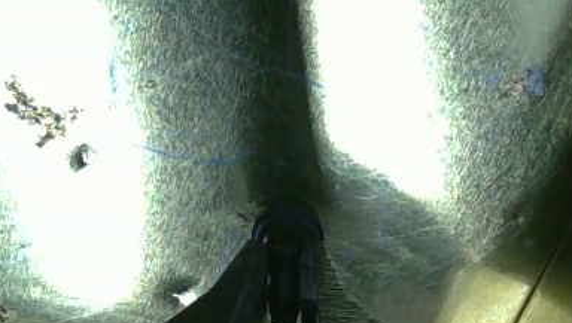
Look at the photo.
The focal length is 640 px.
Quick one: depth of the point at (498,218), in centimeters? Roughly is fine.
Roughly 16 centimetres
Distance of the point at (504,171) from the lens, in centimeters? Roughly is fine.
Roughly 16 centimetres
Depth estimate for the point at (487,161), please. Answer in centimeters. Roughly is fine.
Roughly 15 centimetres
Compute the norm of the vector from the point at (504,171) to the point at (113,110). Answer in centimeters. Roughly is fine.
Roughly 9 centimetres
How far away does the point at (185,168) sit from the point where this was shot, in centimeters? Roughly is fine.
Roughly 15 centimetres
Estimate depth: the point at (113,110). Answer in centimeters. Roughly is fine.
Roughly 15 centimetres
